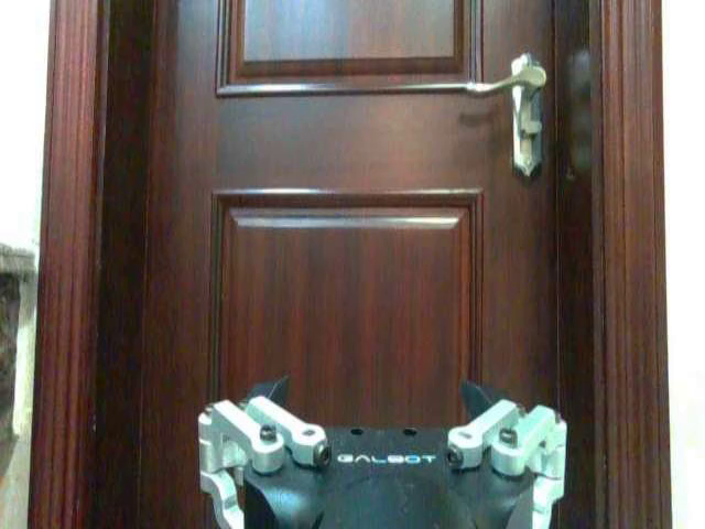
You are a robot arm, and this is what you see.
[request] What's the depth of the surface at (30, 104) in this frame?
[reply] I'd estimate 20.1 inches.
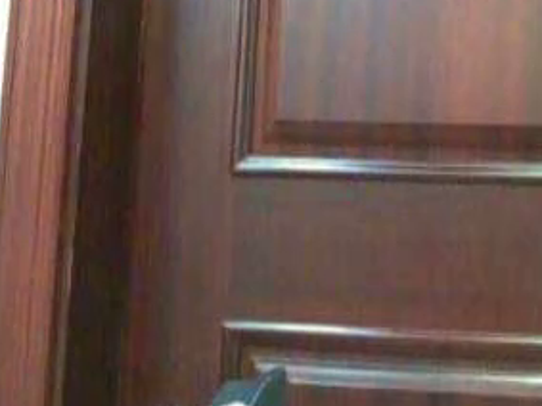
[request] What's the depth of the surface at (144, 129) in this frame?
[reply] I'd estimate 28.9 inches.
